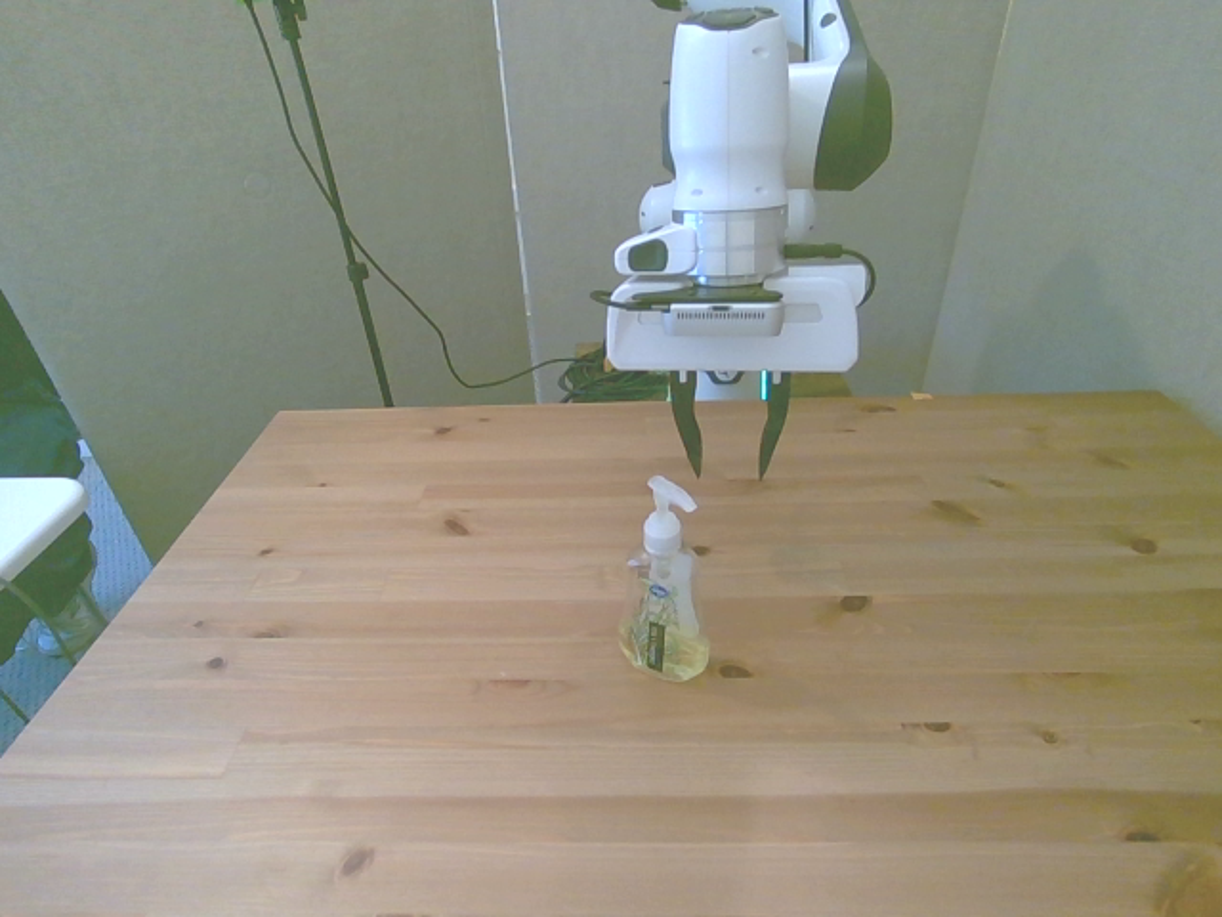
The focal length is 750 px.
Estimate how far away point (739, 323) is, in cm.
57.8
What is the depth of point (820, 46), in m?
0.628
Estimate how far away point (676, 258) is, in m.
0.552
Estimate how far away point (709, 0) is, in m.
0.705
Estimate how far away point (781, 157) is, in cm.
52.9
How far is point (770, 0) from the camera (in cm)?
67.8
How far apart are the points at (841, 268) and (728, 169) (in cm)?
11.5
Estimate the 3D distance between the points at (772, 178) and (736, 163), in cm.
3.1
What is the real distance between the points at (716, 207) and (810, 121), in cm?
11.9
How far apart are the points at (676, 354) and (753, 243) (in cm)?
10.7
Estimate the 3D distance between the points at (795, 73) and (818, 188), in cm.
8.8
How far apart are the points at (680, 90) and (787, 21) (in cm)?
25.3
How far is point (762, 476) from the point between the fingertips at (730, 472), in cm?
3.0
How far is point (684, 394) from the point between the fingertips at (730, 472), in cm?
8.3
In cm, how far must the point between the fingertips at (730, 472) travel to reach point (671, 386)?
9.4
